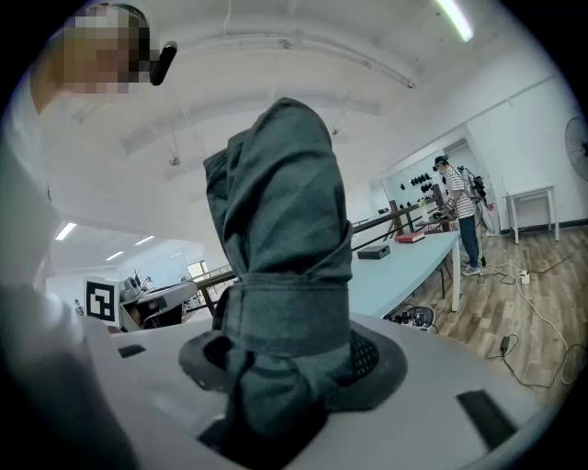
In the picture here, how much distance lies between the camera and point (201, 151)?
238.5 cm

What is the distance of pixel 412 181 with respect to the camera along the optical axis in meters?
3.701

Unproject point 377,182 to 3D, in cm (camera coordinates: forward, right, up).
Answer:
(460.9, 313.6, 216.5)

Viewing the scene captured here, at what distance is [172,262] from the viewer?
4201 millimetres

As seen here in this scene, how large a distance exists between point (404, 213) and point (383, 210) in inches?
138.23

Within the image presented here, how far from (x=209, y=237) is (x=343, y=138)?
5.809 metres

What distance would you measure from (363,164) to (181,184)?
208.39 inches

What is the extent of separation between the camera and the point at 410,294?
0.489 metres

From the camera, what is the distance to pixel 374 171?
3.504 meters

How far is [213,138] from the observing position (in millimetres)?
2219

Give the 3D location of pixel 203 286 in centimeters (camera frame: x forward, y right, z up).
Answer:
(100.1, -75.4, -39.7)

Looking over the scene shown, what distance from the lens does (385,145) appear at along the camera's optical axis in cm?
284.2

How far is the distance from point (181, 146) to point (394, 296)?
144.17 inches

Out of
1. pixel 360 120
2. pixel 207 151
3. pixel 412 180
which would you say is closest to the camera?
pixel 207 151

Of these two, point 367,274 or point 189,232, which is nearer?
point 367,274

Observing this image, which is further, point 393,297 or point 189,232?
point 189,232

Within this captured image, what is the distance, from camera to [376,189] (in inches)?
184.95
